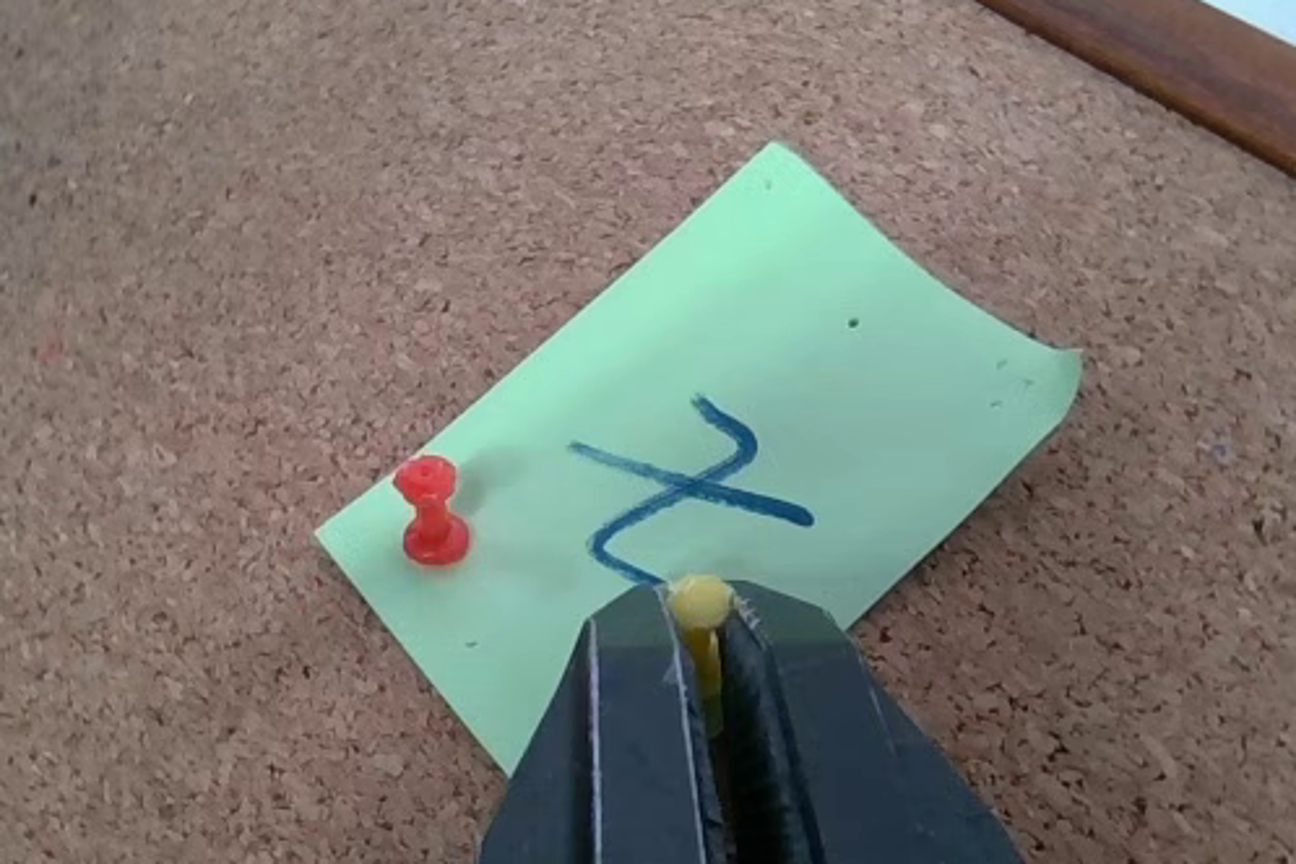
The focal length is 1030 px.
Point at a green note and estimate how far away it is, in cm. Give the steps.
Location: (823, 389)
Endpoints: (443, 697), (932, 279)
Size in pixels = √((932 - 443)² + (697 - 279)²) = 643 px
True size ≈ 7.8 cm
Depth = focal length × true size / size in pixels = 1030 × 7.8 / 643 = 12.5 cm
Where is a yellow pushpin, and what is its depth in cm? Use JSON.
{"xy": [701, 599], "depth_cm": 9.6}
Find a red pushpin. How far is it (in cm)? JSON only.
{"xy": [428, 511], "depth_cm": 11.1}
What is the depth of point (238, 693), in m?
0.114
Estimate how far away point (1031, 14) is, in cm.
14.7
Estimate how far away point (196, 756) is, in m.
0.111
